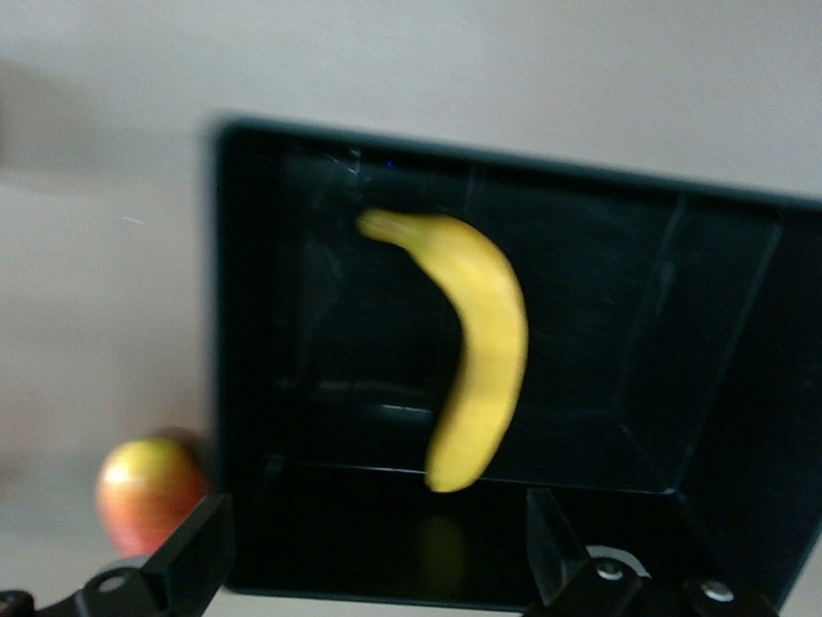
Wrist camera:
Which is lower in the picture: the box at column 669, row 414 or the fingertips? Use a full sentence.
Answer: In the picture, the fingertips appear lower than the box at column 669, row 414.
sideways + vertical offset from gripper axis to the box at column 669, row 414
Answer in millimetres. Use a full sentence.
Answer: In the tool frame, pointing the fingers straight at the box at column 669, row 414 calls for a shift of 189 mm to the right and 24 mm down.
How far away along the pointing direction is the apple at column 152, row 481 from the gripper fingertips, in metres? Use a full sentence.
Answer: Counting only the direction the gripper points, the apple at column 152, row 481 is ahead of the jaw tips by 0.137 m.
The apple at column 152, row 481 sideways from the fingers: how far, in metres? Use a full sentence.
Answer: In the left-right direction, the apple at column 152, row 481 is displaced from the claw by 0.152 m to the left.
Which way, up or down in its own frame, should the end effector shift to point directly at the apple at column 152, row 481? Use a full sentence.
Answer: To aim directly at the apple at column 152, row 481, the end effector must shift, in its own frame, down.
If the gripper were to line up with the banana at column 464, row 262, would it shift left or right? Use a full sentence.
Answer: To line up with the banana at column 464, row 262, the gripper must shift right.
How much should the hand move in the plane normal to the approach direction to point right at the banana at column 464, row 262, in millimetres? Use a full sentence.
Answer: The alignment correction needed for the banana at column 464, row 262 in the end effector's frame is 37 mm to the right and 80 mm up.
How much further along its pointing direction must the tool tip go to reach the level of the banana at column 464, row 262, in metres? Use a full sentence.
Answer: Depth-wise, along the approach, the banana at column 464, row 262 lies in front of the fingers by 0.113 m.
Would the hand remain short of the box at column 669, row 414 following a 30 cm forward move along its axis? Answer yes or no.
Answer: No
